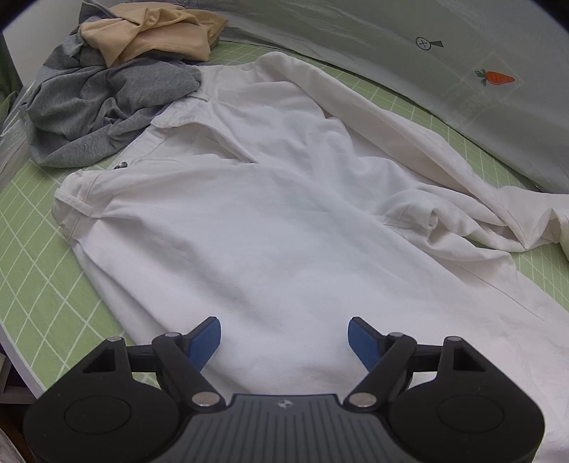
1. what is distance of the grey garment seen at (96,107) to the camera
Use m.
The camera is 0.24 m from the grey garment seen at (96,107).
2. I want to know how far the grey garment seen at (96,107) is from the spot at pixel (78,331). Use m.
I get 0.28 m.
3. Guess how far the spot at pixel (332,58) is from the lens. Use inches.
Approximately 16 in.
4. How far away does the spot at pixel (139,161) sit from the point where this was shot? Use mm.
Close to 241 mm.
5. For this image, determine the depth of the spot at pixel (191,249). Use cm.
19 cm, roughly.
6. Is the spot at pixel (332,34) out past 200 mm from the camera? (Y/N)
Y.
